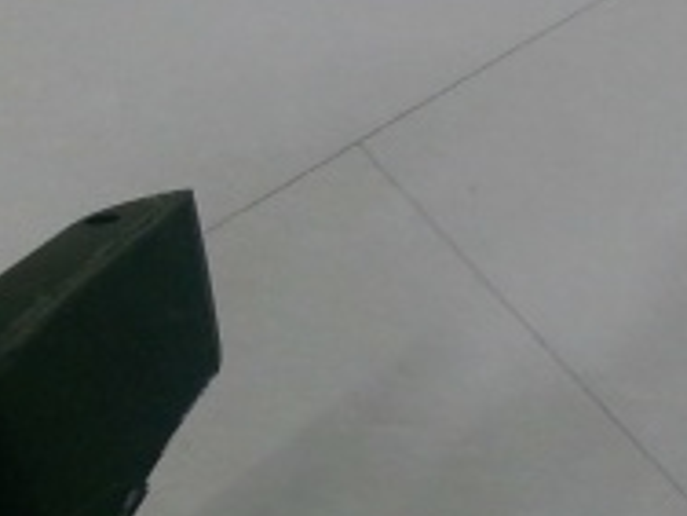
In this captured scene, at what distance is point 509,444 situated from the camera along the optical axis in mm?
121

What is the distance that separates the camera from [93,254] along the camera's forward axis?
0.265 feet

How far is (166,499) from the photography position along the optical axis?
12.4 centimetres

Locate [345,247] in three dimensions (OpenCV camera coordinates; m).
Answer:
(0.001, -0.002, 0.143)

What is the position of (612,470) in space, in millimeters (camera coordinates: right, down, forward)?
(42, 33, 117)

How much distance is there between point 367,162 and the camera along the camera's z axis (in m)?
0.152

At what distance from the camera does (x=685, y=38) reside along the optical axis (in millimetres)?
161

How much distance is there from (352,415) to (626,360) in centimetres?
4.6

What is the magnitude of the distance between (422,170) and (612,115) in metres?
0.040

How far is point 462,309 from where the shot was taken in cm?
13.4

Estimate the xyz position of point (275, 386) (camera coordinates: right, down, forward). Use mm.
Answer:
(-10, 21, 131)

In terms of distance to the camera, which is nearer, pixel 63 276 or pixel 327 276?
pixel 63 276

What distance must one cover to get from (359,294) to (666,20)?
0.300 feet

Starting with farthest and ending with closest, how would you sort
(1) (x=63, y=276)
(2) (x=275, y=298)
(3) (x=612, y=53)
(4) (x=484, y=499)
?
1. (3) (x=612, y=53)
2. (2) (x=275, y=298)
3. (4) (x=484, y=499)
4. (1) (x=63, y=276)

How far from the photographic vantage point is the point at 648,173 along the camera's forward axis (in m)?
0.144

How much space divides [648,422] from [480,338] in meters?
0.031

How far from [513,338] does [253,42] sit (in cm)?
8.4

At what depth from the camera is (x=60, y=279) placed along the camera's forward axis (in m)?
0.076

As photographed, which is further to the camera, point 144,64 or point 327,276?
point 144,64

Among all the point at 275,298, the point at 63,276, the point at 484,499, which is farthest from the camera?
the point at 275,298

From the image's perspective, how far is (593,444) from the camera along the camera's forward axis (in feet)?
0.392

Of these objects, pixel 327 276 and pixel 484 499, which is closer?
pixel 484 499

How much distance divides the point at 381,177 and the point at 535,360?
0.150ft
